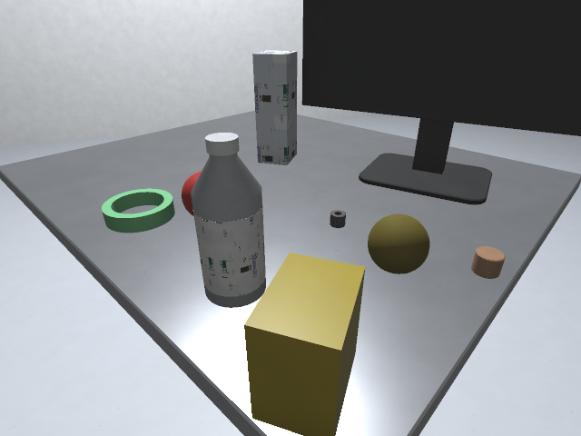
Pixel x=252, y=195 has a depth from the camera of three hundred forty-five millimetres.
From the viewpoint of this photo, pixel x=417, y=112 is six hundred fifty-seven millimetres away.
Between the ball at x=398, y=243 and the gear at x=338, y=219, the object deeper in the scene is the gear.
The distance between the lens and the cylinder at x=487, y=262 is four hundred twenty-one millimetres.
